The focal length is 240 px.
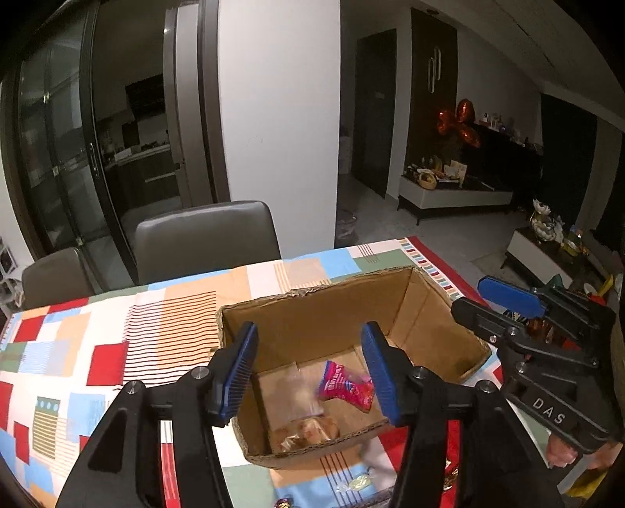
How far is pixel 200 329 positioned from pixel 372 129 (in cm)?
300.1

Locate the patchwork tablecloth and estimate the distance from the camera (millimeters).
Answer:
[117,352], 315 millimeters

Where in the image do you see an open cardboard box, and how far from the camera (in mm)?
(332, 309), 267 mm

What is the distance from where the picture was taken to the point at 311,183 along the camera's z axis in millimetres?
1248

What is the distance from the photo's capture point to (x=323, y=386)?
0.280 metres

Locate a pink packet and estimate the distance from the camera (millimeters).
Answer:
(343,387), 274 millimeters

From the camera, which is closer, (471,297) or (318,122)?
(471,297)

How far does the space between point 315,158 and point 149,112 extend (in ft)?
9.412

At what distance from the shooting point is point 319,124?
1058mm

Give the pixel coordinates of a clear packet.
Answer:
(297, 395)

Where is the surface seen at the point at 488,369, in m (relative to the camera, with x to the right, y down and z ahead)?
(0.300, 0.174, 0.291)

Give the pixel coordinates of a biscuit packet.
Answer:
[304, 430]

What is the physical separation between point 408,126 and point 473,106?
107.0 centimetres

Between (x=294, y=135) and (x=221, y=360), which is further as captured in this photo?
(x=294, y=135)

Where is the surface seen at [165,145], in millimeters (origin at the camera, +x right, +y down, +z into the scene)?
(-1760, -1457, 2268)

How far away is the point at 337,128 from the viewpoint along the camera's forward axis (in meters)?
1.095

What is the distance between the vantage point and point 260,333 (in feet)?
0.829

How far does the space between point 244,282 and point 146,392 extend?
16.47 inches

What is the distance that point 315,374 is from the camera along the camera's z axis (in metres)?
0.308

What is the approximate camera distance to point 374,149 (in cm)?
263.9

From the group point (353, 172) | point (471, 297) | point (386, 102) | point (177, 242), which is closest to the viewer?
point (471, 297)

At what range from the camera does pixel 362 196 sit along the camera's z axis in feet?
8.975
